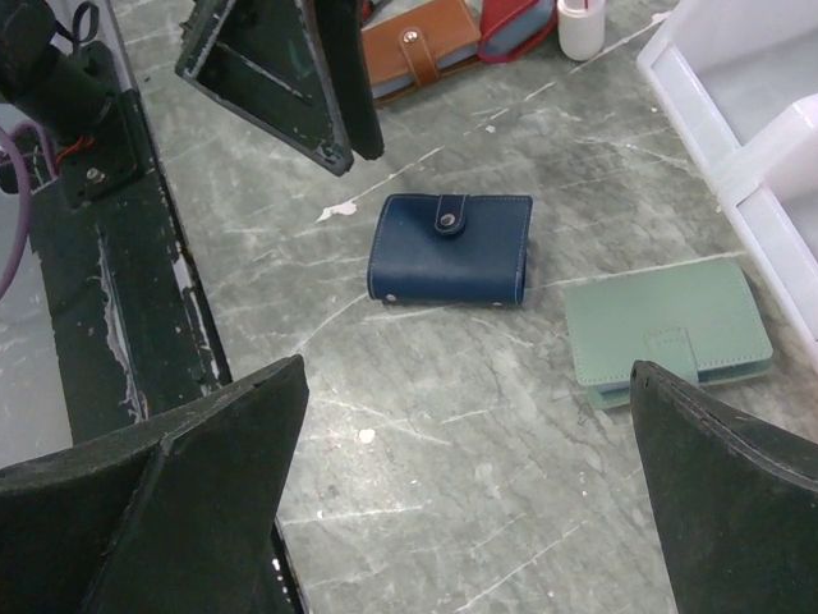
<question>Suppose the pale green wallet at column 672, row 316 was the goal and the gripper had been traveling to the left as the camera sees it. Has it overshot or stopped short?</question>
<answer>Overshot.</answer>
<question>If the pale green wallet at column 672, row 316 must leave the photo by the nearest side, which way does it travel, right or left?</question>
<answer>Right.</answer>
